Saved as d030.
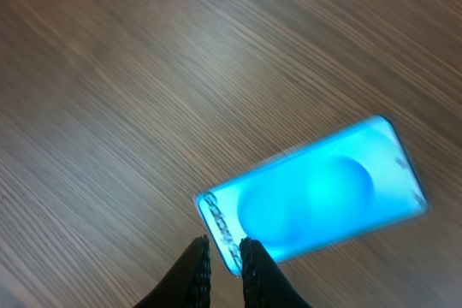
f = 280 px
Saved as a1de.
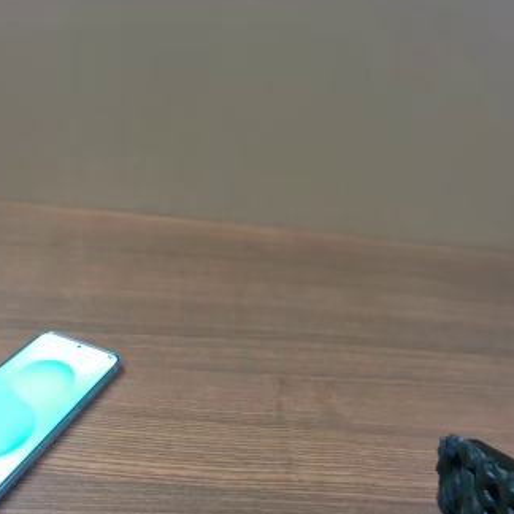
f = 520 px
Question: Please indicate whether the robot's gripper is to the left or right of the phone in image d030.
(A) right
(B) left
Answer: B

